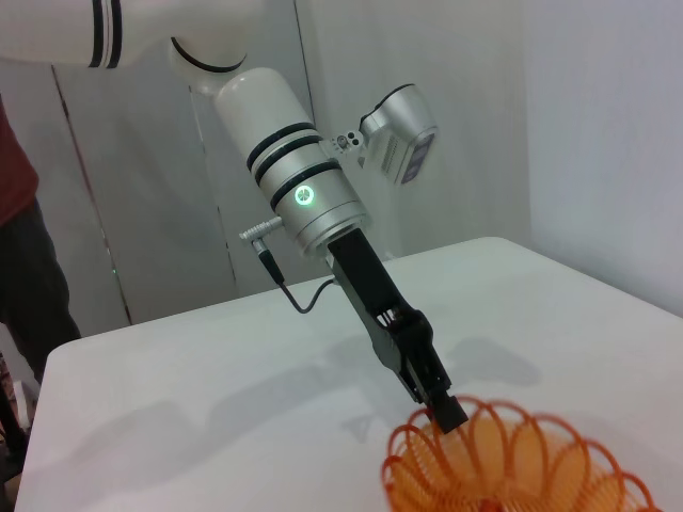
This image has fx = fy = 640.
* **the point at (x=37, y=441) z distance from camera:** 58 cm
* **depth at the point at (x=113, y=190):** 179 cm
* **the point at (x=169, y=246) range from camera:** 190 cm
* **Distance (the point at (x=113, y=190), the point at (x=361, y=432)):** 146 cm
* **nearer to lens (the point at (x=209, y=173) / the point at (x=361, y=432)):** the point at (x=361, y=432)
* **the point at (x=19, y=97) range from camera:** 167 cm
